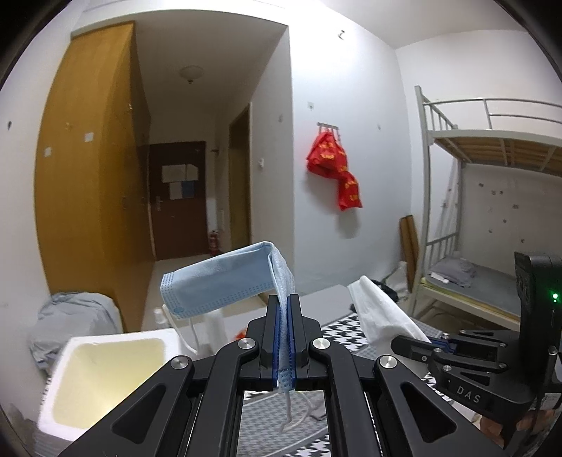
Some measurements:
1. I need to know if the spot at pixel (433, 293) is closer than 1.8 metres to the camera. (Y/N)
Y
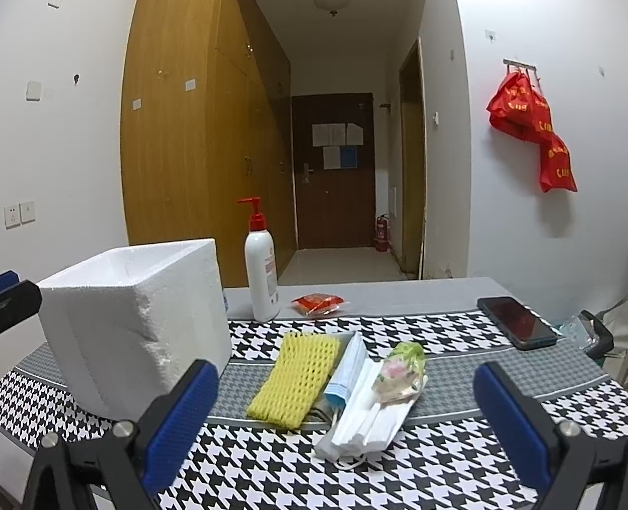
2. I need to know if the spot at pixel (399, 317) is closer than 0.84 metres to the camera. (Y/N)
Y
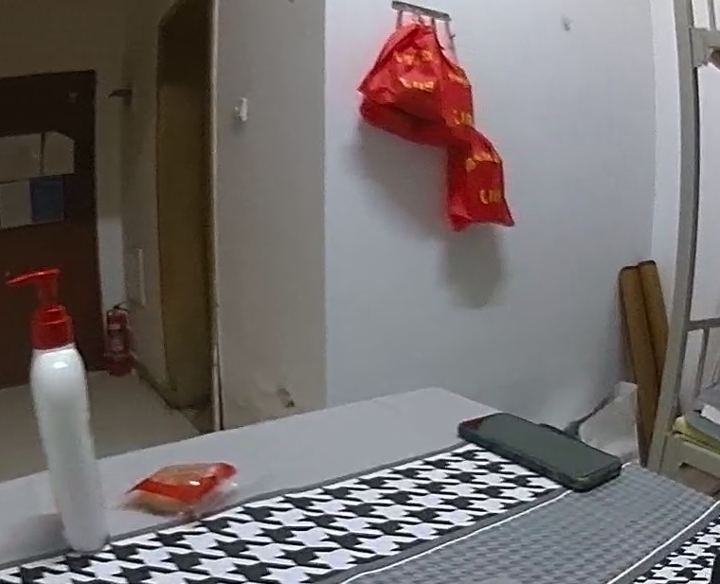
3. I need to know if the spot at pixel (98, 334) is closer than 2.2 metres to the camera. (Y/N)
N
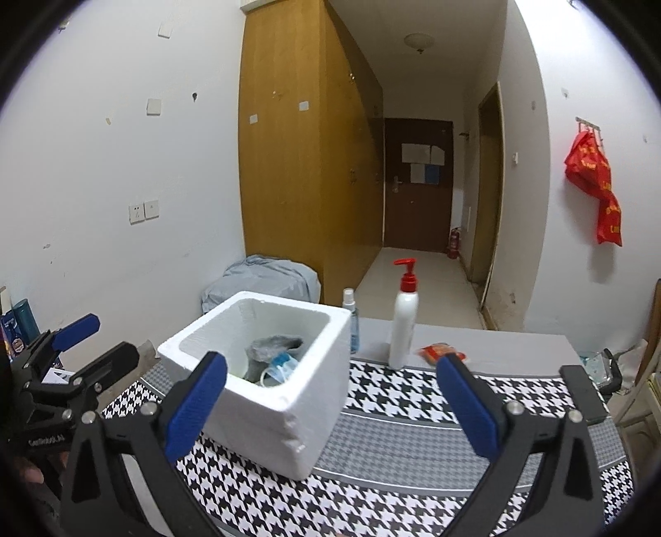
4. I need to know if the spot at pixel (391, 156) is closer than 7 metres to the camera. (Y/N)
Y
